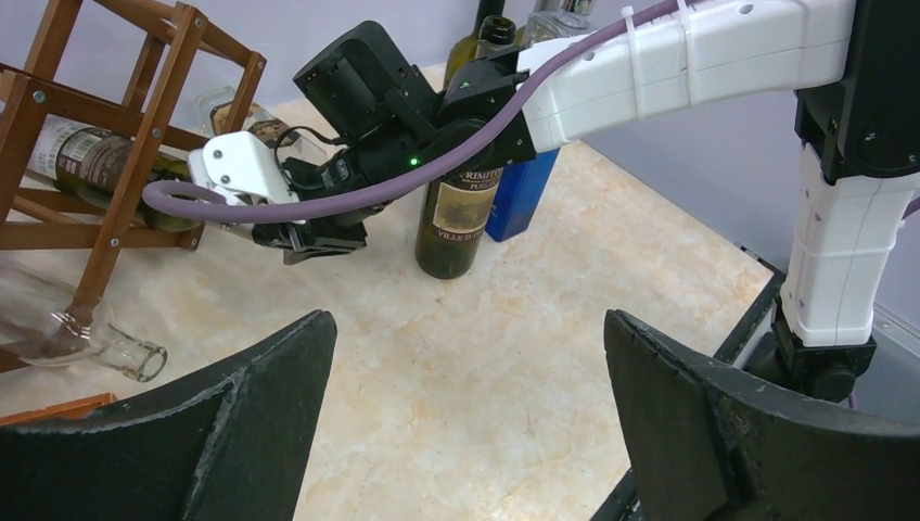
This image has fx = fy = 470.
The wine bottle at pixel [461, 192] lies, in relation to the dark wooden wine rack at pixel [180, 32], on the right side of it in the image.
Vertical direction in the photo, the dark wooden wine rack at pixel [180, 32] to the wine bottle at pixel [461, 192]: down.
